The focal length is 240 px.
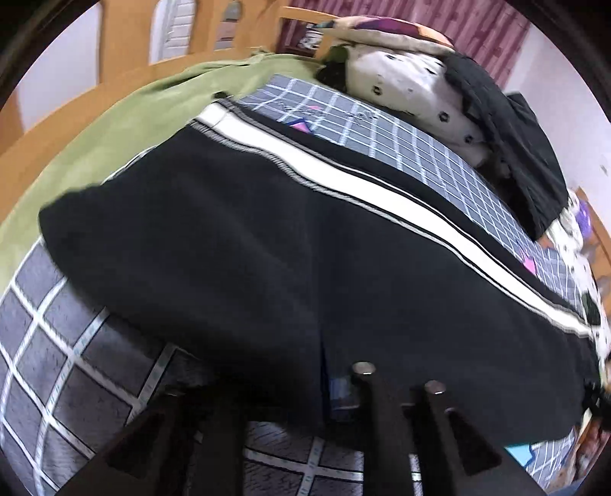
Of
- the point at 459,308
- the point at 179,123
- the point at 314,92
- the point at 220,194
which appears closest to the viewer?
the point at 220,194

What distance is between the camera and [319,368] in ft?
0.288

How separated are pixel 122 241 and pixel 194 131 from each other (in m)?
0.107

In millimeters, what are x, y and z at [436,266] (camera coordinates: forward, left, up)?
(172, -111, -1)

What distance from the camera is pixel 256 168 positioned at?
0.154m

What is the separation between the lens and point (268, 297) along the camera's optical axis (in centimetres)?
9.9

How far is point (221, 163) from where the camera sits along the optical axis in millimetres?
142

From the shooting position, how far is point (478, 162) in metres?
0.421

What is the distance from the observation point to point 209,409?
68mm

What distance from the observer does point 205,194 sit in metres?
0.122

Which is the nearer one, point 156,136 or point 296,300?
point 296,300

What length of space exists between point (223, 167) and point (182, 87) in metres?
0.313

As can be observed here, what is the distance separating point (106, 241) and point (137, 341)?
5.2 centimetres

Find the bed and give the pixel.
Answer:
[57,381]

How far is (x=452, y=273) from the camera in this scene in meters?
0.174

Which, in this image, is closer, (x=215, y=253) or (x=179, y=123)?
(x=215, y=253)

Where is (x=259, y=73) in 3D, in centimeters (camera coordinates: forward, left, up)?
(36.6, 8.8, 40.4)

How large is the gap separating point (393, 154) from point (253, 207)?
0.265 metres
